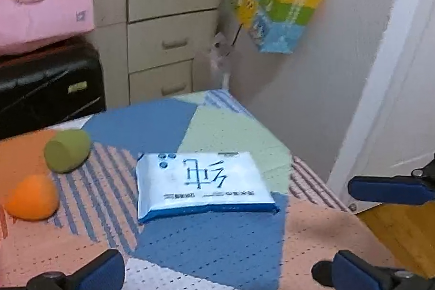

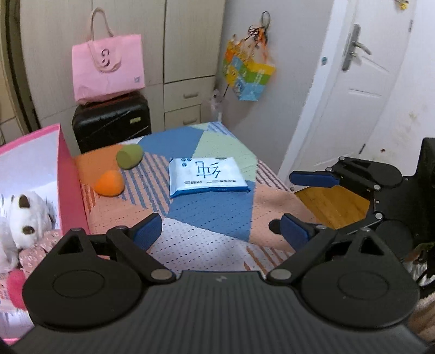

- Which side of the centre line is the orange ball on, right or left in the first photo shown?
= left
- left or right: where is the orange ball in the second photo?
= left
